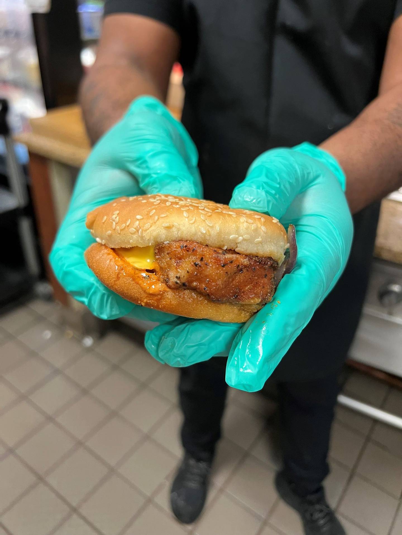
Q: The top bun half at pixel (186, 225): how long, in cm? Just the number.
A: 11.0
Q: Length of the sandwich at pixel (189, 255), in cm? Just the number.
A: 11.2
Q: Report the depth value at the sandwich at pixel (189, 255). [cm] Just the number.
A: 27.3
